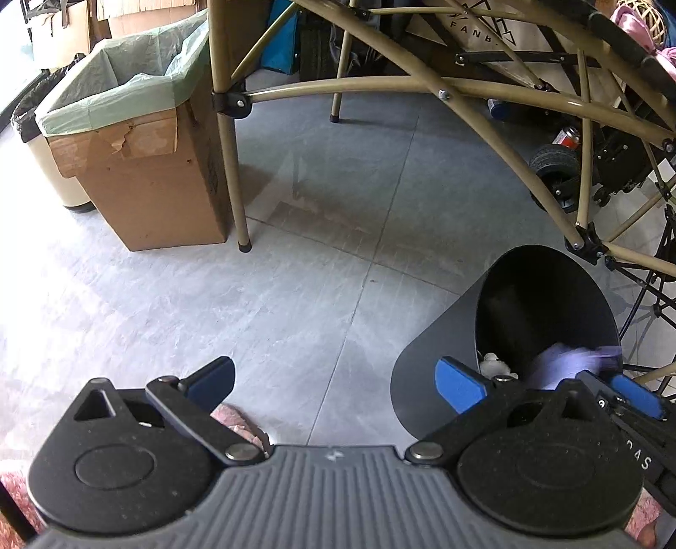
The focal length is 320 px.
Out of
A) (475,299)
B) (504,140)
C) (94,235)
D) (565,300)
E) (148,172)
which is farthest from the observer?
(94,235)

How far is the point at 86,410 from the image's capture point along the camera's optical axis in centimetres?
6.6

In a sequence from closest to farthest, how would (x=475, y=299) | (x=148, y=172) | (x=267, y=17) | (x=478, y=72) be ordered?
(x=475, y=299), (x=148, y=172), (x=267, y=17), (x=478, y=72)

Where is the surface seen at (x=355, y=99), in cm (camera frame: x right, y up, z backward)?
(5.3, 52.1, -79.5)

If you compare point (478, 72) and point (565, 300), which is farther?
point (478, 72)

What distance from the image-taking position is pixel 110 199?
0.38 metres

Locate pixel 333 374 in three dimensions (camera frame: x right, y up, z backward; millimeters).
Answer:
(-5, -145, -480)

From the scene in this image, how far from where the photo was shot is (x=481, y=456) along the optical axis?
54mm

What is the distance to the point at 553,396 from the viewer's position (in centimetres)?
7.5

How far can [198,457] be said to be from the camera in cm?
5.4

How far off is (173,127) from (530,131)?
1.13 m

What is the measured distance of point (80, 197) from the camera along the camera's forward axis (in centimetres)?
51.1

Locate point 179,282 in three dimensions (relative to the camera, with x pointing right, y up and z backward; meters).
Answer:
(-0.278, -0.001, -0.511)

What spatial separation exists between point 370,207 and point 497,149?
424mm

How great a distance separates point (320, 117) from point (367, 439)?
738mm

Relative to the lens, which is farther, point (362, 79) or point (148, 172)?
point (148, 172)

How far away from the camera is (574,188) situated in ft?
1.95

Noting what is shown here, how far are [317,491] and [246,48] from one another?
989 mm

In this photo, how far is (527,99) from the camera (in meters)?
0.17

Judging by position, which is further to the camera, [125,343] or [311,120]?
[311,120]

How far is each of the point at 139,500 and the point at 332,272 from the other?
0.52 metres

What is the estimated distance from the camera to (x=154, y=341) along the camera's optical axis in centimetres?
46.1

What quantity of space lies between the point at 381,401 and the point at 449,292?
0.24 m
